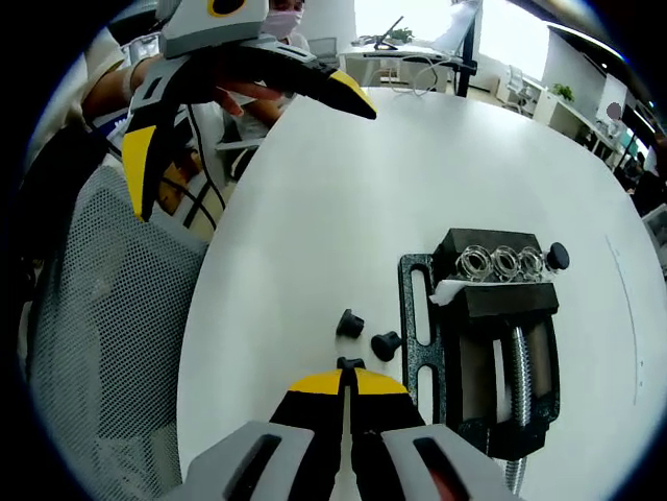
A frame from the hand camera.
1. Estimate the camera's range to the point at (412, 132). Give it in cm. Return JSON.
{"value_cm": 27.3}
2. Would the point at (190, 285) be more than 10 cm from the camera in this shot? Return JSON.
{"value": true}
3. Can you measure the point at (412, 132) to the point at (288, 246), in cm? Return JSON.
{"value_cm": 24.9}
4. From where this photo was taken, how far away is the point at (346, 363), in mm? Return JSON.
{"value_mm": 125}
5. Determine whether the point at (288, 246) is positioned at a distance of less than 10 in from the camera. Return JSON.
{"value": true}
